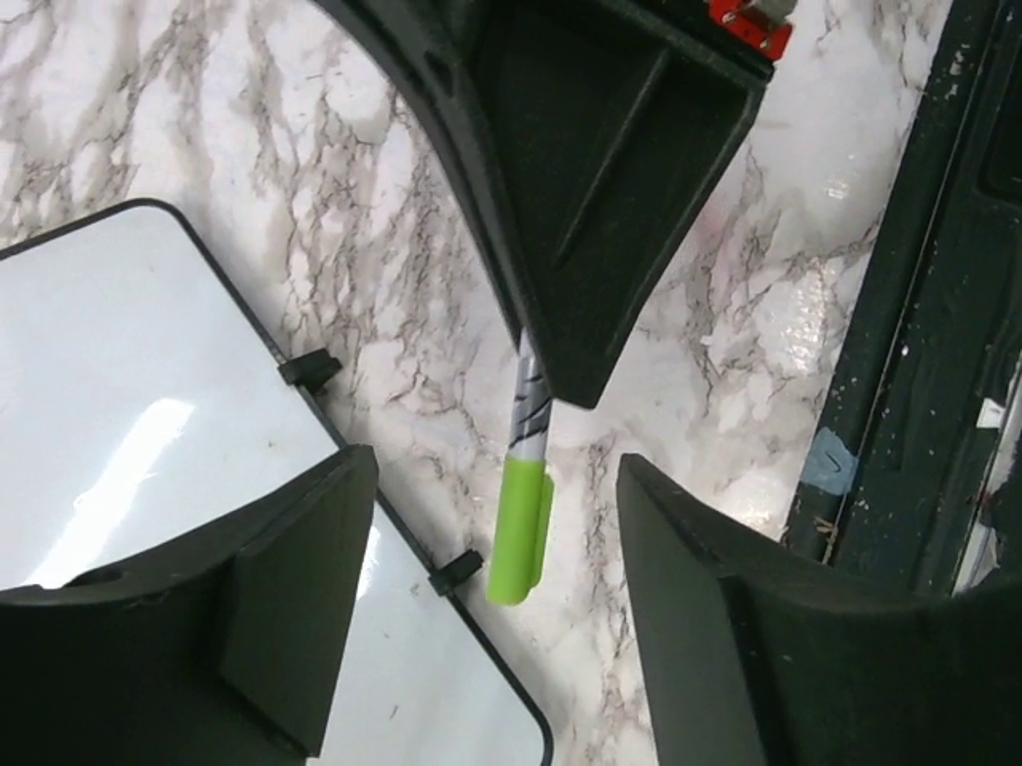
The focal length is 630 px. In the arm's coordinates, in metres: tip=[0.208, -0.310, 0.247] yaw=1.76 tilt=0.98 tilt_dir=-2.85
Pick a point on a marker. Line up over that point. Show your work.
Marker: at (527, 487)
Where the gripper would land: (498, 467)
Offset right in the picture ≈ 0.007 m
Offset up in the picture ≈ -0.005 m
Picture right, in the arm's axes = (cos(yaw), sin(yaw)) = (cos(1.76), sin(1.76)) = (-0.188, 0.982)
Picture up, in the arm's axes = (-sin(yaw), cos(yaw)) = (-0.982, -0.188)
Move = offset right × picture right + offset up × picture up = 0.007 × (-0.188, 0.982) + (-0.005) × (-0.982, -0.188) = (0.004, 0.008) m
Target = tip + move = (0.208, -0.310) + (0.004, 0.008) = (0.212, -0.302) m
Length of the move = √(0.004² + 0.008²) = 0.009 m
Lined up before the move (within 0.02 m)? 0.009 < 0.02, so yes
